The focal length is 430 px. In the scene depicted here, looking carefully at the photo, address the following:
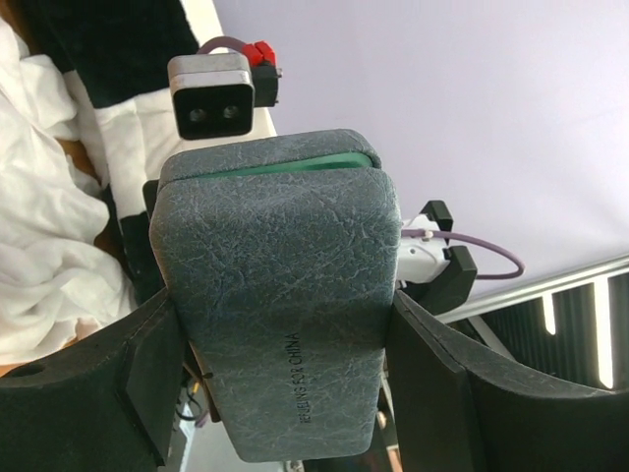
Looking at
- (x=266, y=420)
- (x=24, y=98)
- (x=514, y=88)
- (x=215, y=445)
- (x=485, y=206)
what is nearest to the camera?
(x=266, y=420)

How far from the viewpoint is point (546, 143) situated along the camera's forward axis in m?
0.854

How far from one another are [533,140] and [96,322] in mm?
827

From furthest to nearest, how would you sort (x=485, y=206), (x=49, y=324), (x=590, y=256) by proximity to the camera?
(x=590, y=256)
(x=485, y=206)
(x=49, y=324)

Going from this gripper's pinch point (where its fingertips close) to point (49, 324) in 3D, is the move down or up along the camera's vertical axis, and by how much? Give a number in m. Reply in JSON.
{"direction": "down", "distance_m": 0.051}

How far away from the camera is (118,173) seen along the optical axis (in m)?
0.458

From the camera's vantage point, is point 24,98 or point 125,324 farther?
point 24,98

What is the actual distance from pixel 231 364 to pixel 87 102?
0.446m

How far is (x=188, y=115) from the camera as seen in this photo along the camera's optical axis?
0.220m

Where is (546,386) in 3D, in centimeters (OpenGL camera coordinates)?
(3.5, -2.3, -6.6)

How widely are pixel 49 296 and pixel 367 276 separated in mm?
319

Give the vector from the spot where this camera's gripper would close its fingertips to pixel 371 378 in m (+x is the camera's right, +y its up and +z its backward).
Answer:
(0.029, -0.030, -0.003)

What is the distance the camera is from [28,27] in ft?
1.475

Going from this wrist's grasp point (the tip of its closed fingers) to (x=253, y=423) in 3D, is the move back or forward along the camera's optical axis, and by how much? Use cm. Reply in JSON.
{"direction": "forward", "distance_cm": 1.9}

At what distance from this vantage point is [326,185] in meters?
0.107

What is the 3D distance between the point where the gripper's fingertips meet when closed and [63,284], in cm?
28.1

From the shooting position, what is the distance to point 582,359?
413.5cm

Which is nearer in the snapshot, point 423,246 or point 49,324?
point 49,324

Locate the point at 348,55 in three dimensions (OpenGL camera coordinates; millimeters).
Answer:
(59, 323, -764)

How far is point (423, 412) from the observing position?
0.102m

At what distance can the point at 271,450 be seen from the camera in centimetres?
18.7

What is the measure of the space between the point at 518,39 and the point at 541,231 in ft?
1.274

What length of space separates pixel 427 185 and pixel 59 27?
26.35 inches

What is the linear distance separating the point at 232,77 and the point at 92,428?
0.608 feet

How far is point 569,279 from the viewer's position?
0.949m

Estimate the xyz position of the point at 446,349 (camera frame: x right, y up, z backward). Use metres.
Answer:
(0.028, -0.024, -0.092)

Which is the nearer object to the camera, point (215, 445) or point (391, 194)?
point (391, 194)
